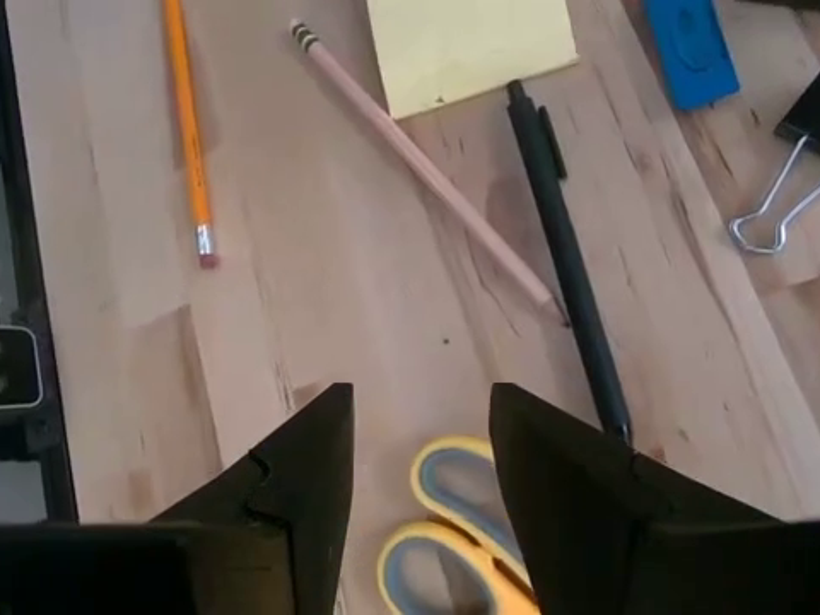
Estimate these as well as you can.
Q1. Along the gripper's pointing direction, would the yellow-handled scissors near <445, 547> lie beyond a 2 inches advance?
A1. Yes.

Q2. How do I reposition the tool tip sideways and up or down so it's aimed at the yellow-handled scissors near <445, 547>? (Unit: inches) Use signs: + is right and up.
A2. (+0.6, -4.0)

